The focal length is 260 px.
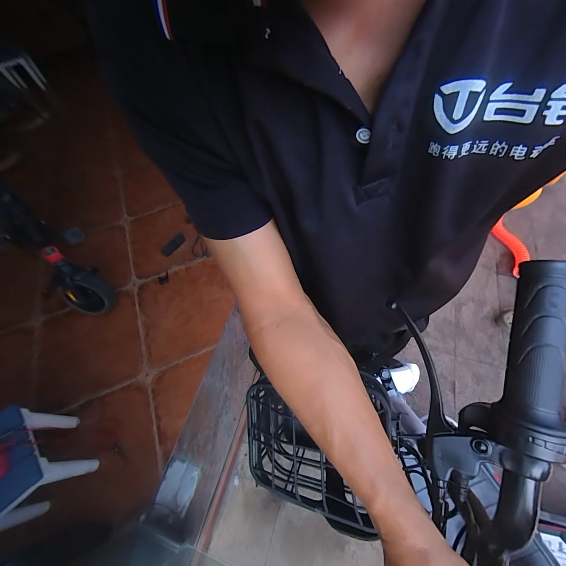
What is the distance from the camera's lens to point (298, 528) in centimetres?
89.6

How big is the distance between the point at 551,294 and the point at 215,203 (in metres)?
0.262

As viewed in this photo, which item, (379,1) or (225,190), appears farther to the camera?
(225,190)

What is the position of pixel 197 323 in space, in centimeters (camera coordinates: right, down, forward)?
(-38.9, 18.5, 119.1)

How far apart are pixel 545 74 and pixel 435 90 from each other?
0.165 feet

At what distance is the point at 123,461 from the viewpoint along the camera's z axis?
2.985 feet

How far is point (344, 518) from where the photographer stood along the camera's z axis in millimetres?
476

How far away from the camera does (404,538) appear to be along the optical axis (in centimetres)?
20.1

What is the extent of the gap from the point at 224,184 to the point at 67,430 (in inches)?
43.83

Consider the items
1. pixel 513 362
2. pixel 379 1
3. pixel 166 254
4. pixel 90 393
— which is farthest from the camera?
pixel 166 254

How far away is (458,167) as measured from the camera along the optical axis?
0.183m

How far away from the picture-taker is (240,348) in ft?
3.716

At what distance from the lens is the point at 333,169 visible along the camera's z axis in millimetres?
186

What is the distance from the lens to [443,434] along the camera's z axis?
221mm

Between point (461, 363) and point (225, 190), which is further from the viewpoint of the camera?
point (461, 363)

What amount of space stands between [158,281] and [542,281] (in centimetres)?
133.2

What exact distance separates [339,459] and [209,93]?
0.295 meters

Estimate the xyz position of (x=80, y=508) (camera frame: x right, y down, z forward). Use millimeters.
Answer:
(-635, 706, 823)

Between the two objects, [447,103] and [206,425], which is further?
[206,425]

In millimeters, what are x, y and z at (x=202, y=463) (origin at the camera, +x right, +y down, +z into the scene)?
(-283, 635, 926)

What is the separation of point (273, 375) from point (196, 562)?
1.030 meters

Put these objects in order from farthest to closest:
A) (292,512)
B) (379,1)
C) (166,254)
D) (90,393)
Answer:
(166,254), (90,393), (292,512), (379,1)

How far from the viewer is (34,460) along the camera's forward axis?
2.373 ft
